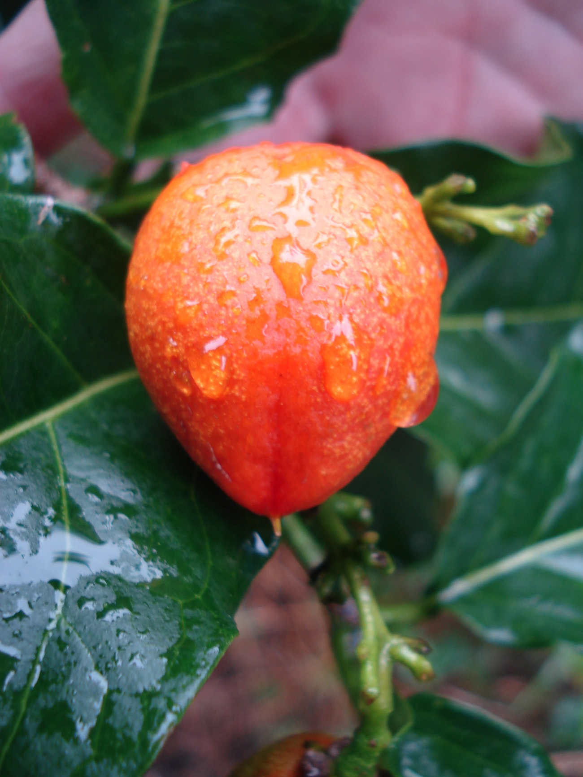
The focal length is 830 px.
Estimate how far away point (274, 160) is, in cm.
5.6
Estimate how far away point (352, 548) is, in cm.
6.9
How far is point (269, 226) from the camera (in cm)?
5.2
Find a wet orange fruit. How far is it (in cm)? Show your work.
Location: (284, 317)
Opposite edges: (284, 513), (291, 143)
Size in pixels = √((291 − 284)² + (513 − 143)²) = 370 px
True size ≈ 2.4 cm
Distance = focal length × true size / size in pixels = 830 × 2.4 / 370 = 5.4 cm
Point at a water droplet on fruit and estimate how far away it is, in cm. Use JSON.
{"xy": [345, 360], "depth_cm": 5.2}
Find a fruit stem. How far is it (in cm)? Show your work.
Location: (480, 215)
Opposite edges: (416, 198), (546, 229)
Size in pixels = √((546 − 416)² + (229 − 198)²) = 134 px
True size ≈ 1.0 cm
Distance = focal length × true size / size in pixels = 830 × 1.0 / 134 = 6.2 cm
